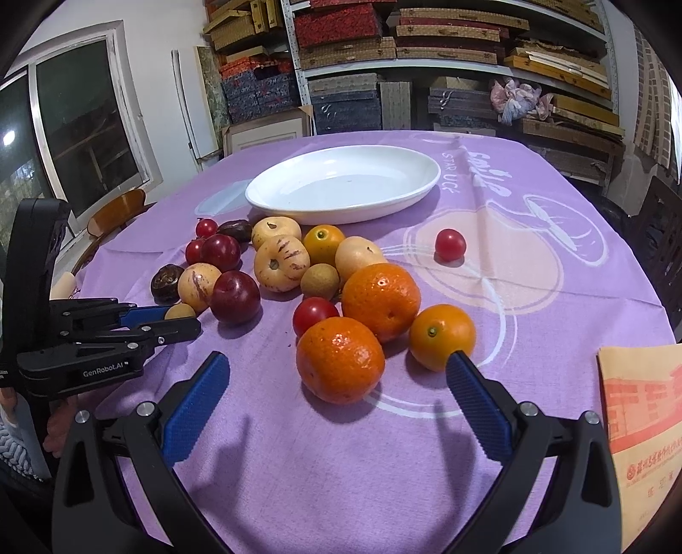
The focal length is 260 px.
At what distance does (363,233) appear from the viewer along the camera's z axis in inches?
10.16

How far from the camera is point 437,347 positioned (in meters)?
0.120

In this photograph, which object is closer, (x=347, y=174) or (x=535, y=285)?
(x=535, y=285)

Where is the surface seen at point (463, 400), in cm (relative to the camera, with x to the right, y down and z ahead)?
(5.1, 4.8, 8.8)

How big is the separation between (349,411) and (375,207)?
17.2 centimetres

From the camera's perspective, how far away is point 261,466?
0.361 feet

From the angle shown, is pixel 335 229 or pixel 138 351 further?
pixel 335 229

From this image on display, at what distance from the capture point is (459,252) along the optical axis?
7.80 inches

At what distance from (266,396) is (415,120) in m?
1.554

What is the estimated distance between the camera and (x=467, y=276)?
0.191 metres

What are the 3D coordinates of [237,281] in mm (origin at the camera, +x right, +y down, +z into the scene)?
(-69, 1, 174)

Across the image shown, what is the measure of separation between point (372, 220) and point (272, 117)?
57.55 inches

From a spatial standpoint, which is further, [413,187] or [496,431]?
[413,187]

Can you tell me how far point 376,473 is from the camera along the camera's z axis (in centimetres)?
10.2

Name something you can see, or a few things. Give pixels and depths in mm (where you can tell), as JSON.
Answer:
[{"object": "lone tomato", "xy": [449, 244], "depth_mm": 199}, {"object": "paper envelope", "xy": [644, 421]}, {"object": "orange", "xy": [340, 358], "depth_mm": 114}]

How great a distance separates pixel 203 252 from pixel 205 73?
1.783 metres

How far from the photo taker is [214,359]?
0.095 m

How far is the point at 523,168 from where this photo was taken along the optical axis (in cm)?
37.4
